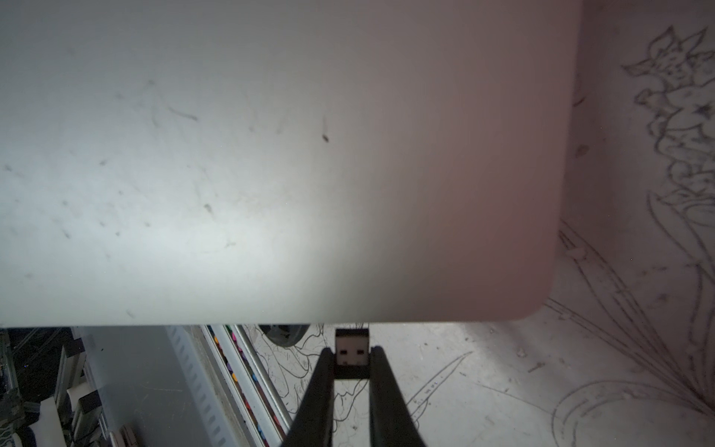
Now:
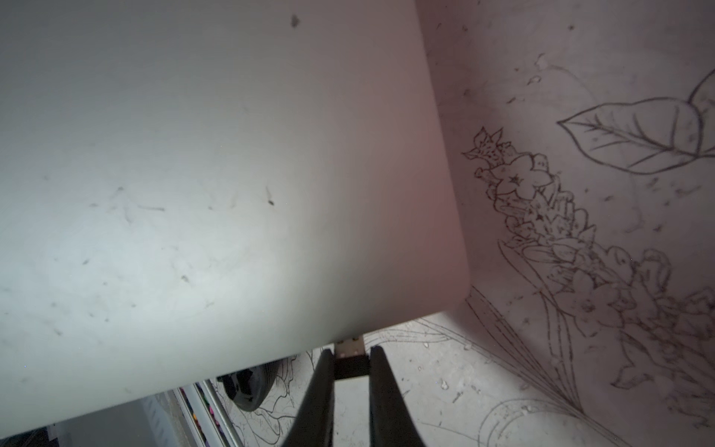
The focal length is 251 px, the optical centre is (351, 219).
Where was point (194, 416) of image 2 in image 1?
[215, 339]
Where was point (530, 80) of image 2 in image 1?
out of view
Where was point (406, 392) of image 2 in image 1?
[467, 353]
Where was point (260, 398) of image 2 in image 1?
[298, 337]
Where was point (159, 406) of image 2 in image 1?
[180, 326]
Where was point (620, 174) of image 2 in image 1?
out of view
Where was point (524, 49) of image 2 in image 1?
out of view
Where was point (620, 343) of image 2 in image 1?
out of view
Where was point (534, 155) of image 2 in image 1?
out of view
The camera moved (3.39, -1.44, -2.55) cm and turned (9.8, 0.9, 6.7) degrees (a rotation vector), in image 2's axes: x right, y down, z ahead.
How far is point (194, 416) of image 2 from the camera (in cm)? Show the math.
Match in image 1: (215, 339)
Lens distortion: small, but non-square pixels can throw off triangulation
Depth ≈ 25.2 cm
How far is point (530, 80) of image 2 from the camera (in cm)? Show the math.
Match in image 1: out of view, so can't triangulate
Depth ≈ 10.9 cm
